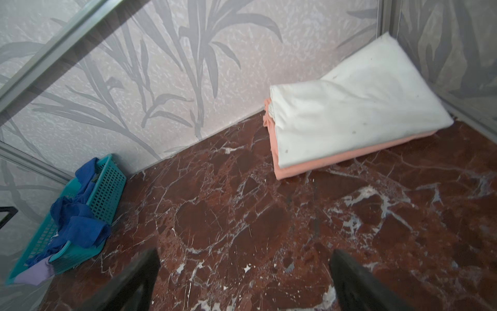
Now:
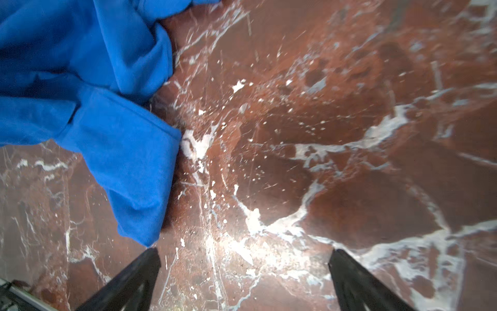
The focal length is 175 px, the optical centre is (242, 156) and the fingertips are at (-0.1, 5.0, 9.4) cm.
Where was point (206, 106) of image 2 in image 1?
[228, 283]
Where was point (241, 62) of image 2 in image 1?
[247, 252]
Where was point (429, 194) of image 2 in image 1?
out of view
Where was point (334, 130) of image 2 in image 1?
[305, 297]
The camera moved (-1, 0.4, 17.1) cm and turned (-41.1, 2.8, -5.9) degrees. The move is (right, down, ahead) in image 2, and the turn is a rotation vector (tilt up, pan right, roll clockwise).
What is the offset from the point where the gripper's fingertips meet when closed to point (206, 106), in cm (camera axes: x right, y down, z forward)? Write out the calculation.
Match in image 1: (228, 283)
Lens distortion: small, but non-square pixels can throw off triangulation
Depth by eye ≈ 19.7 cm
Right of the camera ≈ -4.0 cm
Down from the camera ≈ -5.2 cm
Offset = (right, down, depth) − fingertips = (-4.0, -5.2, 19.7) − (-0.1, 5.0, 9.4) = (-3.9, -10.2, 10.3) cm
Between the fingers? no
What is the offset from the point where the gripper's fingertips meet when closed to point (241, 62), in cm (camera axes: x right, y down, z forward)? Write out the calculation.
Match in image 1: (247, 252)
Lens distortion: small, but non-square pixels can throw off triangulation
Depth by eye ≈ 18.2 cm
Right of the camera ≈ 0.0 cm
Down from the camera ≈ -9.2 cm
Offset = (right, down, depth) − fingertips = (0.0, -9.2, 18.2) − (-0.1, 5.0, 9.4) = (0.1, -14.2, 8.8) cm
Between the fingers? no
